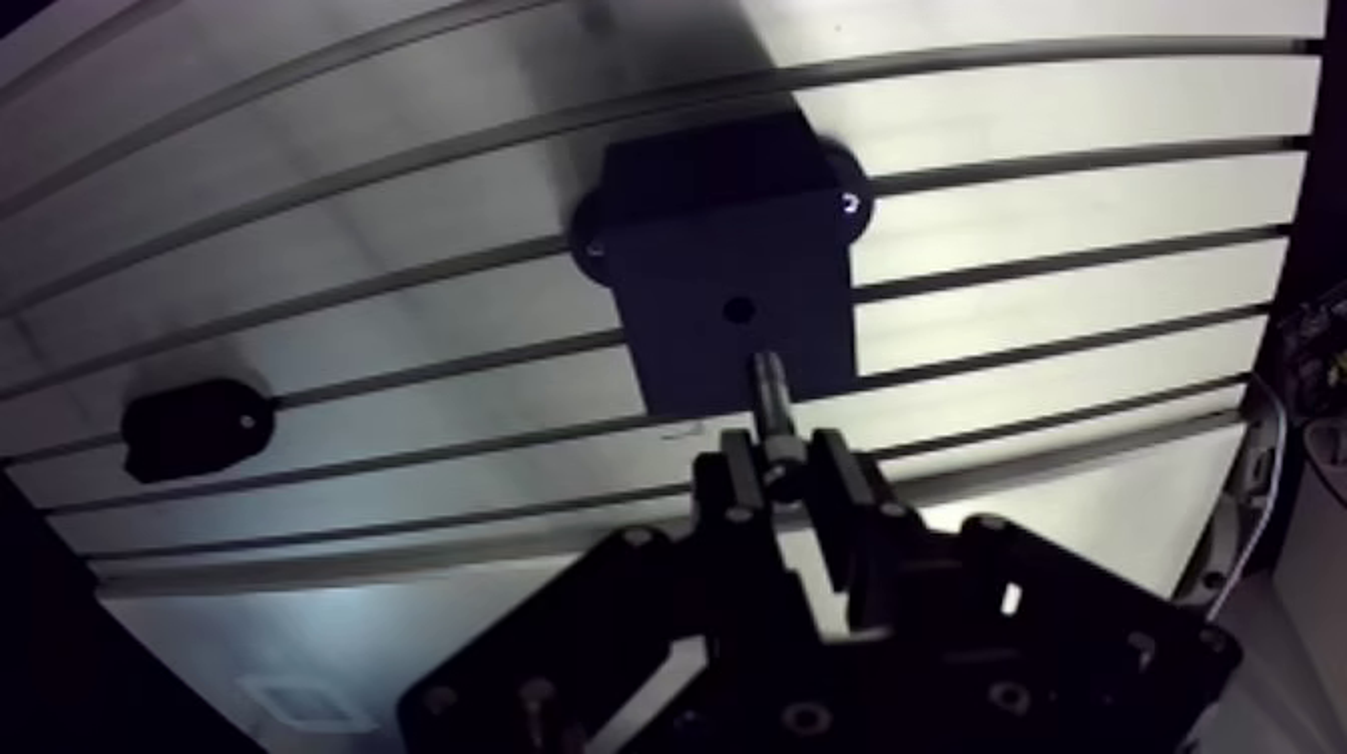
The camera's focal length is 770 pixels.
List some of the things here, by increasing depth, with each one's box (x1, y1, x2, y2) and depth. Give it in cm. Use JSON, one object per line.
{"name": "black block with hole", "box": [571, 110, 872, 419], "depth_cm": 22.6}
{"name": "black plastic part", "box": [120, 379, 275, 483], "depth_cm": 34.5}

